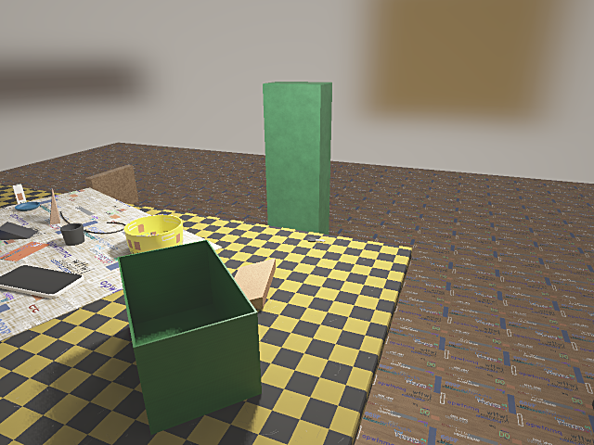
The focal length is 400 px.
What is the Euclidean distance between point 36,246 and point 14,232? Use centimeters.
Roughly 9.0cm.
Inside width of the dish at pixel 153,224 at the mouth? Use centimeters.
Roughly 11.5cm.
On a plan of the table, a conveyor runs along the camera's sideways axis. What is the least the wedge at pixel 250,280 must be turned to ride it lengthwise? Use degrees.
Roughly 84°.
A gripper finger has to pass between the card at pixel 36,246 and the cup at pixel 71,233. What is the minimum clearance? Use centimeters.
Roughly 3.3cm.
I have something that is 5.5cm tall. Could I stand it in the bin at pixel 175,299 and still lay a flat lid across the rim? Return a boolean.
True
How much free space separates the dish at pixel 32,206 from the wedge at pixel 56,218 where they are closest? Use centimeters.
Roughly 10.4cm.
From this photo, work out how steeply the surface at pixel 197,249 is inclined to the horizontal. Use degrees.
Roughly 90°.
